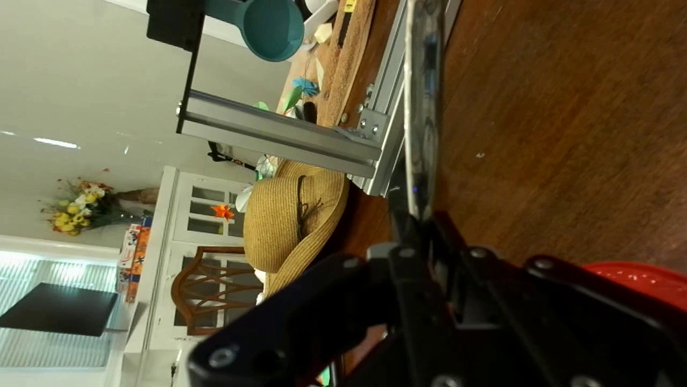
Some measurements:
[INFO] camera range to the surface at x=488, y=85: 15.2 inches
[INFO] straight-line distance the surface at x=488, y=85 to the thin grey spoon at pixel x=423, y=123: 10.9 inches
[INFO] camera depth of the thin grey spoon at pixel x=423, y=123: 5.7 inches
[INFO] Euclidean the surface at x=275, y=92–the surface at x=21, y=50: 41.3 inches
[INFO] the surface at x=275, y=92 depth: 78.7 inches
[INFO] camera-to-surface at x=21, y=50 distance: 64.0 inches
